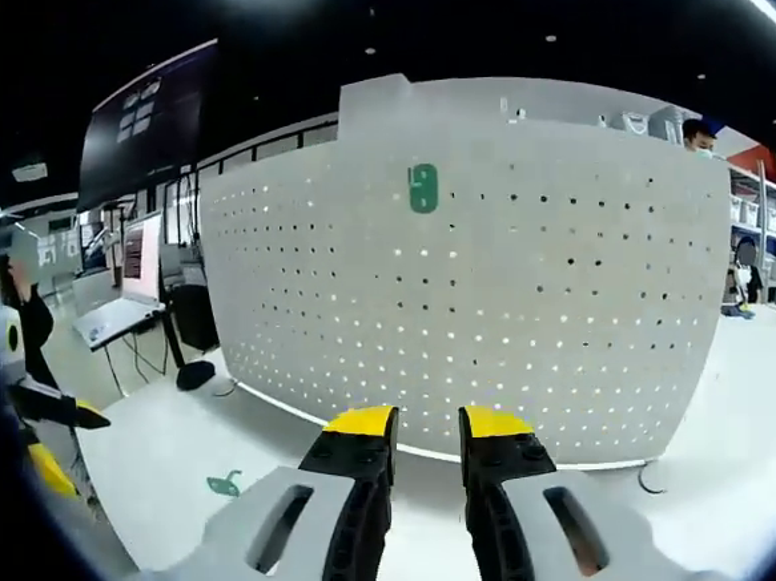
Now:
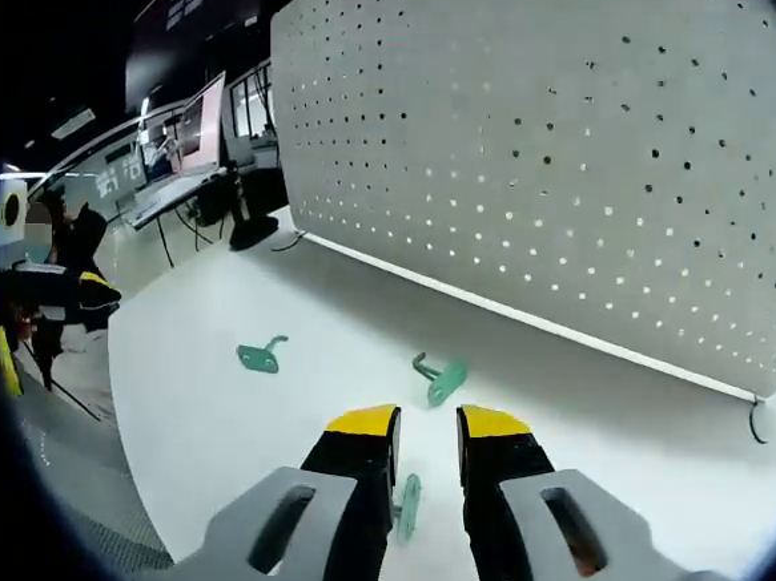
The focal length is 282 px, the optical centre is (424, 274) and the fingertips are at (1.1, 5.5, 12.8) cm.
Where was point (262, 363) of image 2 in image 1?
[227, 489]
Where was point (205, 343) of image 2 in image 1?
[174, 471]
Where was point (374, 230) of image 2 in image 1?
[302, 381]
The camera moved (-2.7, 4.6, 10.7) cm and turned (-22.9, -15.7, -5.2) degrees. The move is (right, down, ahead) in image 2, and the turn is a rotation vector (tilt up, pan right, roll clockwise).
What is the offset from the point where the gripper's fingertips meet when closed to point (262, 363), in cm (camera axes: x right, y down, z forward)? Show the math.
In image 1: (227, 489)
Lens distortion: too large to triangulate
Estimated depth ≈ 20.5 cm
Right of the camera ≈ -13.8 cm
Down from the camera ≈ 7.6 cm
From the fingertips = (right, down, depth) - fingertips = (-13.8, 7.6, 20.5) - (1.1, 5.5, 12.8) = (-14.9, 2.1, 7.7) cm
If I closed now, would that point be between the fingertips? no
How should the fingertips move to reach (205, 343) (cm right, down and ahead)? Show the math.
In image 1: (174, 471)
Lens distortion: too large to triangulate
Estimated depth ≈ 23.0 cm
Right of the camera ≈ -23.6 cm
Down from the camera ≈ 7.5 cm
From the fingertips = (right, down, depth) - fingertips = (-23.6, 7.5, 23.0) - (1.1, 5.5, 12.8) = (-24.7, 2.0, 10.2) cm
If I closed now, would that point be between the fingertips? no
